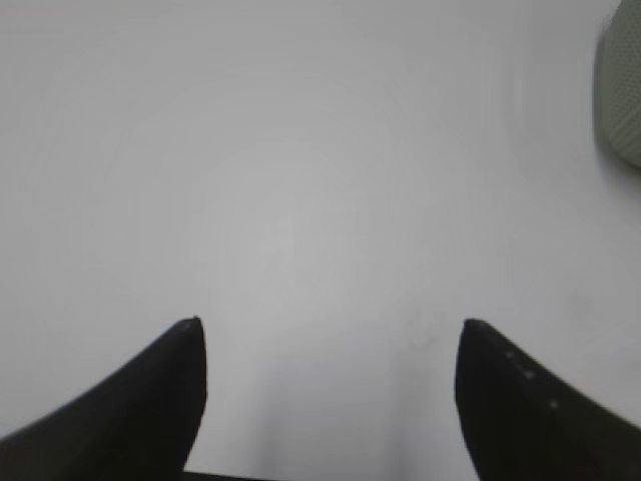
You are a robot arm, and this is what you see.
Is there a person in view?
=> No, there is no person in view.
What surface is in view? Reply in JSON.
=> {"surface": "plain pale grey, smooth"}
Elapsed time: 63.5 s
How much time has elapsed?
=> The elapsed time is 63.5 s.
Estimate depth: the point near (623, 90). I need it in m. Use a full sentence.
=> From the lens, the point near (623, 90) is about 0.331 m away.
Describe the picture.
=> A blurry view of a plain pale grey surface, with two dark gripper fingers at the bottom and part of a grey-green textured object at the upper right edge.
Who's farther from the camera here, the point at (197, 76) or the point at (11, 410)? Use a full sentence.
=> Of the point at (197, 76) and the point at (11, 410), the camera is farther from the point at (197, 76).
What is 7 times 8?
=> It's 56.
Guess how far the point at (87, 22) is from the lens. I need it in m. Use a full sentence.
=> From the lens, the point at (87, 22) is about 0.390 m away.
